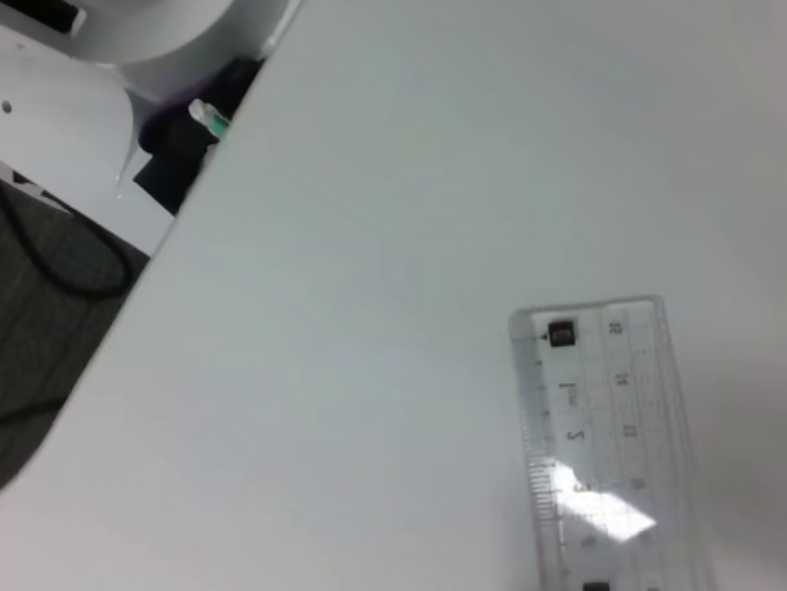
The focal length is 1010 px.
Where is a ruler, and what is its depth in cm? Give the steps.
Pixel: (622, 558)
Edge pixels: (530, 485), (689, 464)
Size in the image = sqrt((689 - 530)^2 + (485 - 464)^2) = 160 px
Actual size: about 3.1 cm
Distance from the camera = focal length * actual size / size in the image = 1010 * 3.1 / 160 = 19.6 cm
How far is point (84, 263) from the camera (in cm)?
112.2
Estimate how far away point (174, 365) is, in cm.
21.9
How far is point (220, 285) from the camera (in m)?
0.22
